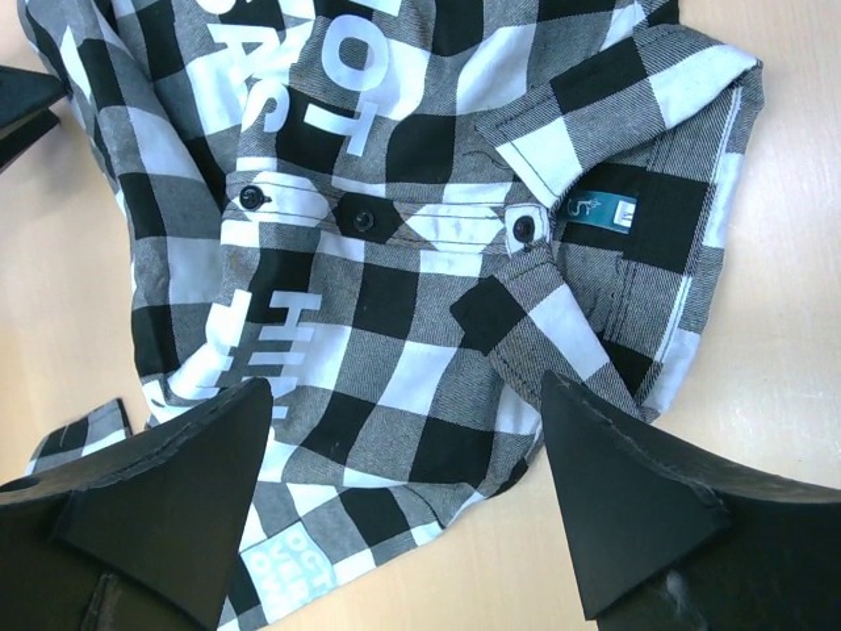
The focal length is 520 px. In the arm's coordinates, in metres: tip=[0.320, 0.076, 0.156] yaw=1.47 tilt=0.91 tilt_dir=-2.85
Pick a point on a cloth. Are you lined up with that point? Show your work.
Cloth: at (365, 189)
Spot straight below the gripper: (509, 349)
Gap right in the picture ≈ -0.085 m
Gap up in the picture ≈ 0.083 m
Picture right, in the arm's axes = (cos(yaw), sin(yaw)) = (cos(1.47), sin(1.47)) = (0.101, 0.995)
Picture up, in the arm's axes = (-sin(yaw), cos(yaw)) = (-0.995, 0.101)
Move = gap right · picture right + gap up · picture up = -0.085 · (0.101, 0.995) + 0.083 · (-0.995, 0.101) = (-0.091, -0.076) m
New position = tip + move = (0.320, 0.076) + (-0.091, -0.076) = (0.229, 0.000) m
Distance to move = √((-0.091)² + (-0.076)²) = 0.119 m
Lined up (within 0.02 m)? 0.119 ≥ 0.02, so no
